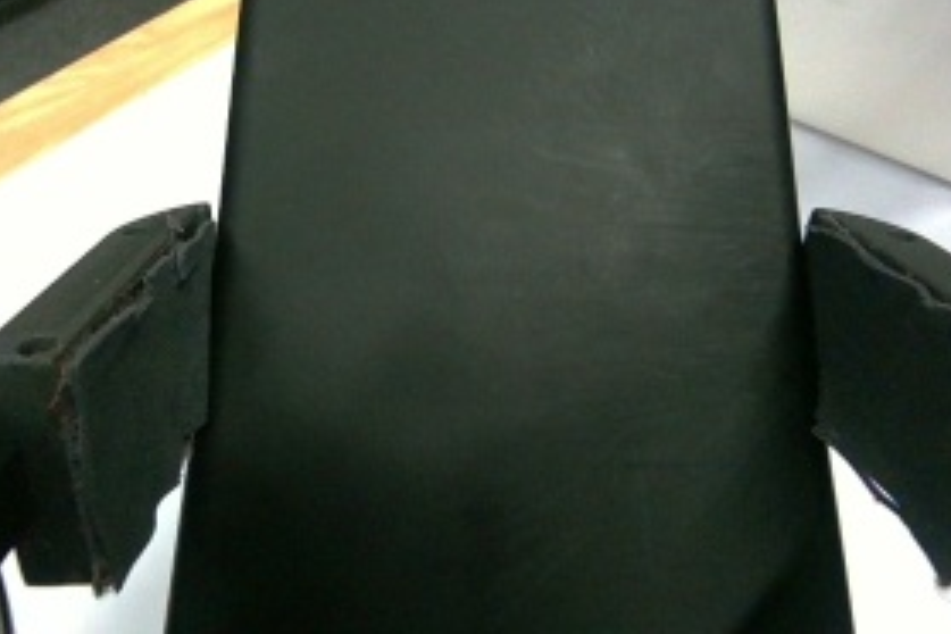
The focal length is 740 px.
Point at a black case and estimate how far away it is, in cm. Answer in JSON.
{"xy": [509, 451], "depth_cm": 8.1}
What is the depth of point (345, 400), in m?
0.08
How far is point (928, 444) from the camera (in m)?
0.07
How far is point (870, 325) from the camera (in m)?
0.08
